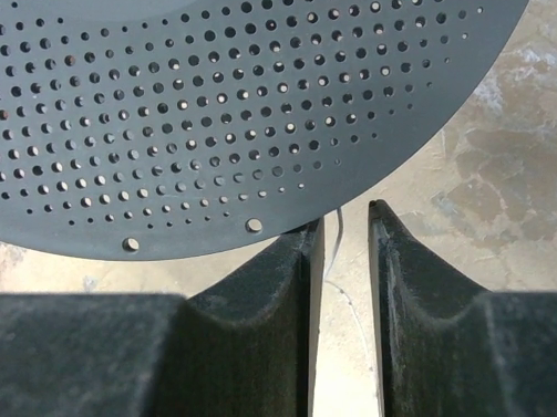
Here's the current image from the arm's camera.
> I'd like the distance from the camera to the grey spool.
10.6 cm
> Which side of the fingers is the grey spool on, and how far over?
4.3 cm left
